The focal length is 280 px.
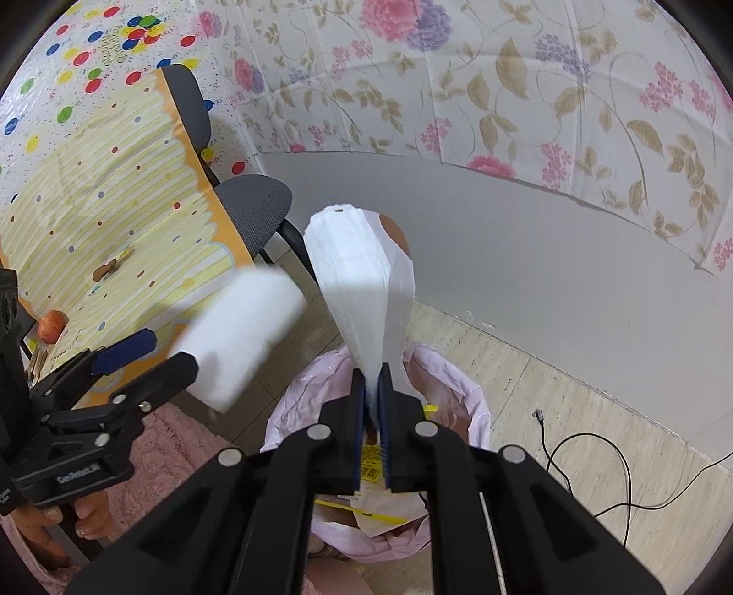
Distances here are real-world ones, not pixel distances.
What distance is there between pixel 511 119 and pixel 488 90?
49 millimetres

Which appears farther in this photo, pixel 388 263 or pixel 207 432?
pixel 207 432

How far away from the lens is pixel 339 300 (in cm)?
12.8

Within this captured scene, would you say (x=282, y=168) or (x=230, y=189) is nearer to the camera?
(x=230, y=189)

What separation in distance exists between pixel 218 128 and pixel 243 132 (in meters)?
0.085

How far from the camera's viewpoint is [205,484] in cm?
5.4

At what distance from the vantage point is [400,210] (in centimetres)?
56.3

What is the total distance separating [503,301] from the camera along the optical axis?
0.534 meters

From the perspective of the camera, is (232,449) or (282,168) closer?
(232,449)

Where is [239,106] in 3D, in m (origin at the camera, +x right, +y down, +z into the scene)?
(-0.382, -0.615, 0.630)

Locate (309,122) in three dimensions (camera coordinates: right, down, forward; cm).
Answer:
(-12.9, -42.4, 53.4)

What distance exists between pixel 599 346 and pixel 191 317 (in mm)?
649

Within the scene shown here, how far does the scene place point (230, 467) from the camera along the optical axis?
6.1 cm

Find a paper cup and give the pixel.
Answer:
(366, 284)

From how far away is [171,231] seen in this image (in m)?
0.382

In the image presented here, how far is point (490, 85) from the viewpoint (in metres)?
0.254

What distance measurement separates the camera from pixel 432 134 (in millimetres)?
377

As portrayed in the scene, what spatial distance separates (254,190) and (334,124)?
281 mm
